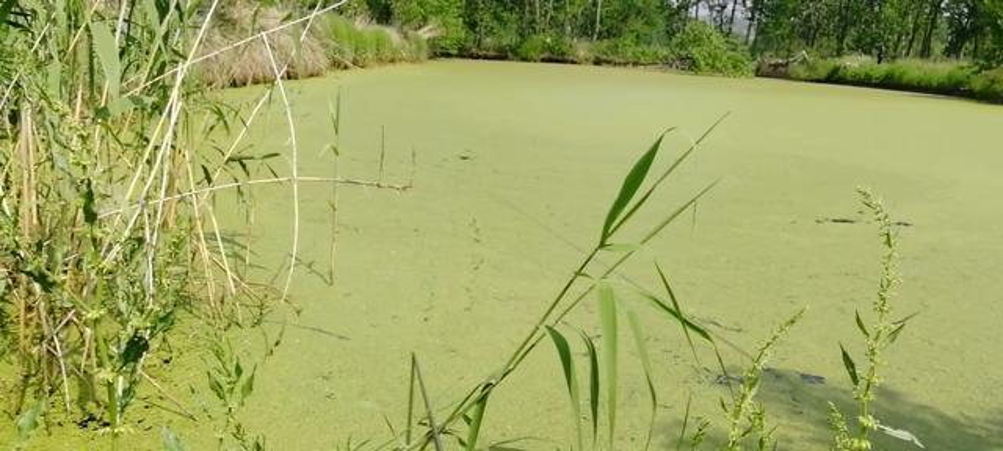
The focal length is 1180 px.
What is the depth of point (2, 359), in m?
2.78
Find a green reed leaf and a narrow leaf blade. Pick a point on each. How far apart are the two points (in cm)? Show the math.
Green reed leaf: pixel (593, 382), depth ≈ 186.6 cm
Narrow leaf blade: pixel (630, 187), depth ≈ 192.0 cm
Offset in the image plane ≈ 31.7 cm
Depth offset = 192.0 - 186.6 = 5.4 cm
Total distance = √(offset in the image plane² + depth offset²) = √(31.7² + 5.4²) = 32.2 cm
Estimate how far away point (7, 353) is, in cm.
279.5
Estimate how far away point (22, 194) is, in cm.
266.0
